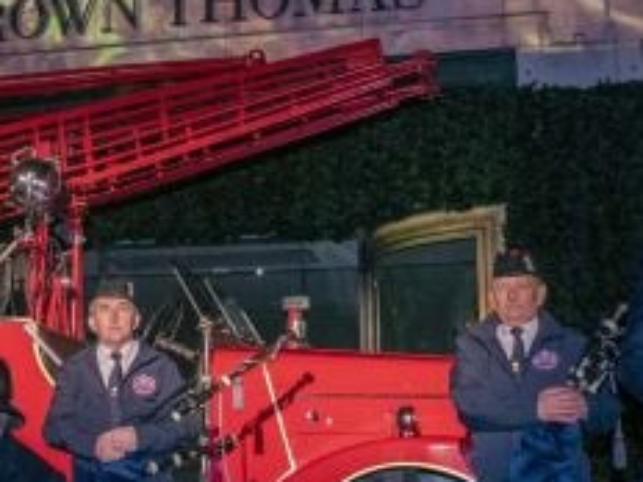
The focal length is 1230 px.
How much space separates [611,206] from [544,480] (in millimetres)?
4905

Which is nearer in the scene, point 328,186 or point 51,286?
point 51,286

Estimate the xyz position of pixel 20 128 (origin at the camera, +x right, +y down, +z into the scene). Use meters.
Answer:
(-1.78, -0.67, 7.16)

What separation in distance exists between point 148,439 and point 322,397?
119 centimetres

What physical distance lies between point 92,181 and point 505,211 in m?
3.75

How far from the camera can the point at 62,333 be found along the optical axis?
6499 mm

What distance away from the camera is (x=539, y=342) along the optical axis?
538 cm

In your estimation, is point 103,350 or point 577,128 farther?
point 577,128

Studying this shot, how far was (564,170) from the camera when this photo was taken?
32.2 feet

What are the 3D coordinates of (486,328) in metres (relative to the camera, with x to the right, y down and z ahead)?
(0.68, 0.37, 5.45)

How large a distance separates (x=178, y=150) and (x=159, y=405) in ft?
7.12

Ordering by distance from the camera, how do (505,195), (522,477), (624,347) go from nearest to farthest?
1. (624,347)
2. (522,477)
3. (505,195)

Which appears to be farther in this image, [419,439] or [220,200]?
[220,200]

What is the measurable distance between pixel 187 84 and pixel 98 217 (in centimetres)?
360

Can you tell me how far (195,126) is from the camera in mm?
7322

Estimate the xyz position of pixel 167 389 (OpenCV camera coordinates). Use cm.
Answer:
(-69, 66, 546)

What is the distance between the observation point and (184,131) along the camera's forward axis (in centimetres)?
729

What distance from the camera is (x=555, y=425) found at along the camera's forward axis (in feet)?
17.2

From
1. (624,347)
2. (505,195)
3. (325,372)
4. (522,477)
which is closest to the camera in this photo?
(624,347)

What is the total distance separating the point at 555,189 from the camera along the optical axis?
32.1ft

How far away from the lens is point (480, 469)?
5402 mm

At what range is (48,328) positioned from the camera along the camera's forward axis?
6.29 meters

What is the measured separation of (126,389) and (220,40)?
5.73m
